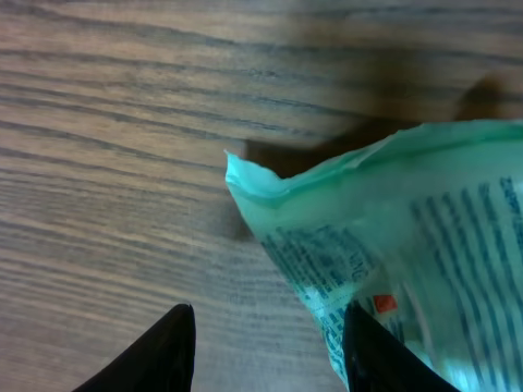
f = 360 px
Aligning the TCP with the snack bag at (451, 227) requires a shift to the right.
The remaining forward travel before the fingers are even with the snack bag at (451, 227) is 0.9 cm.
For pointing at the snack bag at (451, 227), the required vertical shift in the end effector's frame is up.
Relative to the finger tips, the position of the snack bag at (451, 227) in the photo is higher.
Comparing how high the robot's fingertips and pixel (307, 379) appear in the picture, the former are higher.
